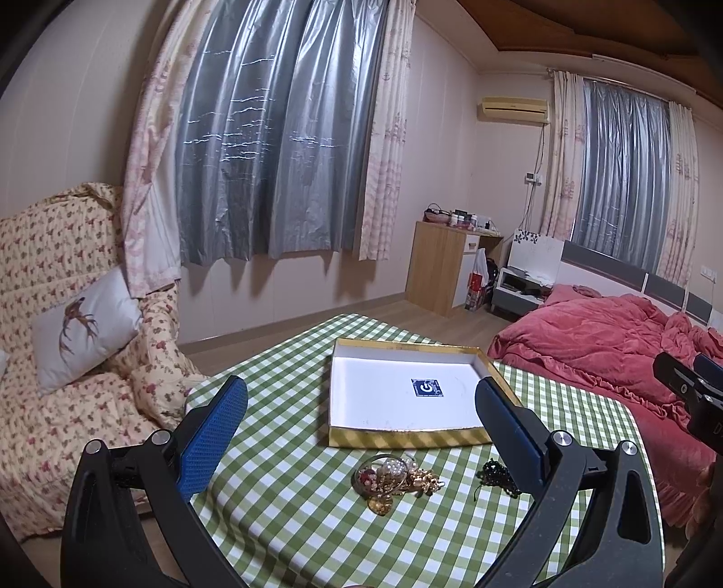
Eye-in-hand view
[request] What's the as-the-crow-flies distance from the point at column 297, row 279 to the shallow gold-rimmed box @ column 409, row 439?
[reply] 1445 mm.
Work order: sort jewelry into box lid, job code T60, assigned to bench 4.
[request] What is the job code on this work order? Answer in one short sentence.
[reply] The job code is T60.
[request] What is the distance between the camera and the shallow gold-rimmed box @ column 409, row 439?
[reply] 311 mm.
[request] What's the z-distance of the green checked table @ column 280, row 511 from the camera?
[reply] 212 mm.
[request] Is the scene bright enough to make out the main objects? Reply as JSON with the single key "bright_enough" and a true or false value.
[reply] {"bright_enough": true}
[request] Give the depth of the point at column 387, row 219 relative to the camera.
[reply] 1708 mm.
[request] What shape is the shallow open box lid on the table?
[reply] Rectangular
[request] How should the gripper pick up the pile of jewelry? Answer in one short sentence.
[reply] Grip it gently and lift slowly so the pieces don't tangle or break.
